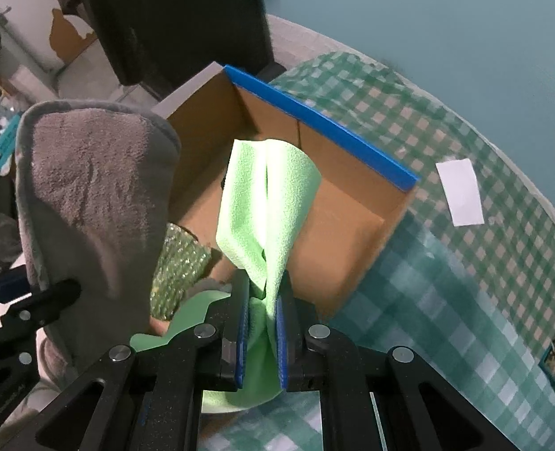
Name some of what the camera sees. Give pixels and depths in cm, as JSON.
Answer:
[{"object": "cardboard box", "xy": [344, 207], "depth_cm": 31.0}]

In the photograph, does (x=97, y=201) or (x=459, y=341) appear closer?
(x=97, y=201)

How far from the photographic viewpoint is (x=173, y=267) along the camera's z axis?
0.951ft

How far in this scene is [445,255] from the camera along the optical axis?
0.280 meters

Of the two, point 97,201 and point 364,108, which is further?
point 364,108

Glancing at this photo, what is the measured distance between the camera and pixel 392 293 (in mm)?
279

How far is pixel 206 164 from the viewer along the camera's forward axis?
33.9 centimetres

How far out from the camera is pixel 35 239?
0.109 m

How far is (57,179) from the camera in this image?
114 mm

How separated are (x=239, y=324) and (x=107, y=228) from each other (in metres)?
0.107

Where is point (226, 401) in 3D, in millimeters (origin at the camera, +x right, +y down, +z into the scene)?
(-21, 77, 99)

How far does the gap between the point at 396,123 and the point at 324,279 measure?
62.2 cm

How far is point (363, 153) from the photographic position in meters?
0.219

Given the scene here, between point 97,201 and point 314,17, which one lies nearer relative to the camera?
point 97,201

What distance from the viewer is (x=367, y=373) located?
6.8cm

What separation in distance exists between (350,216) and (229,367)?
261 mm

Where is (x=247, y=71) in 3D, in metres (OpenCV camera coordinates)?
(-0.118, -0.634, 0.999)

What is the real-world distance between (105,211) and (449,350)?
360 mm
